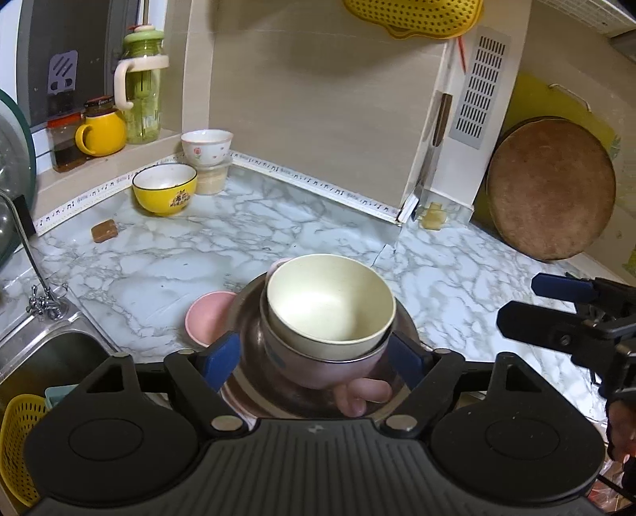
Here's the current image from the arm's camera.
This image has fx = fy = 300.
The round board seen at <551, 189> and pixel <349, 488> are 76.5 centimetres apart.
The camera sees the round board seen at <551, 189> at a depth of 52.3 centimetres.
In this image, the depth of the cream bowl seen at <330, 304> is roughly 30.5 centimetres.
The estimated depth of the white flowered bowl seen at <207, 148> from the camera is 52.0 centimetres.
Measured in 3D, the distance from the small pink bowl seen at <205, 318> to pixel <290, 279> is 10.3 centimetres.
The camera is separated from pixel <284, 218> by 57.4 centimetres.
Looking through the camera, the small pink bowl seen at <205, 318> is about 29.8 centimetres away.
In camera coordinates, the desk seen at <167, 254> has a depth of 43.7 centimetres.
